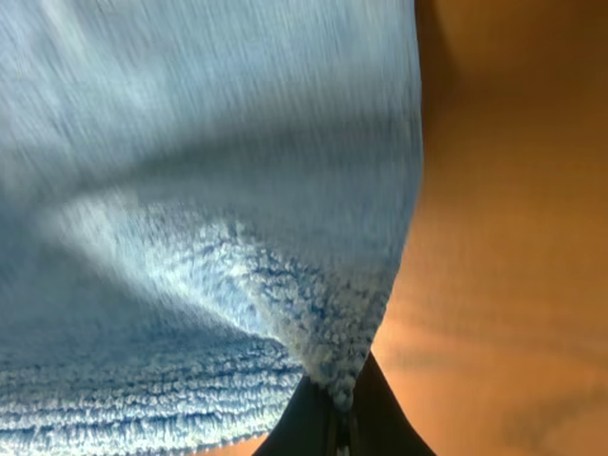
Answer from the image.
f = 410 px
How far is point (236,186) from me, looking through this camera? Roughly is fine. 7in
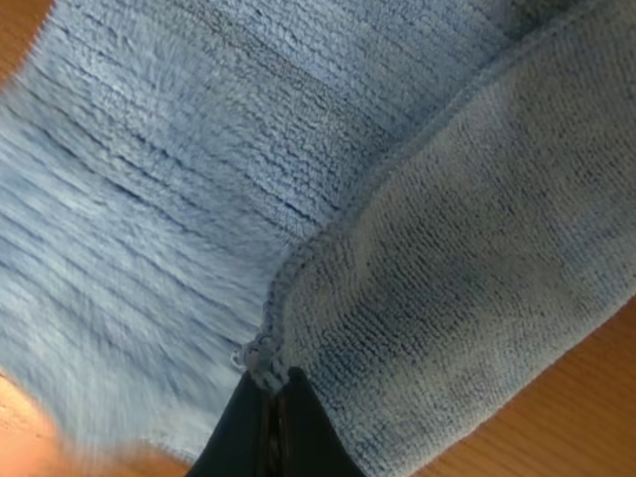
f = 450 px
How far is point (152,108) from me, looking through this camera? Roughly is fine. 5in
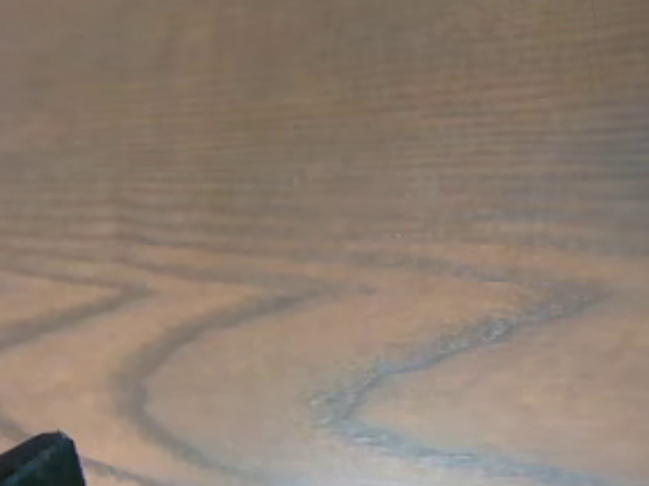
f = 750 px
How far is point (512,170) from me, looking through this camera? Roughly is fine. 11in
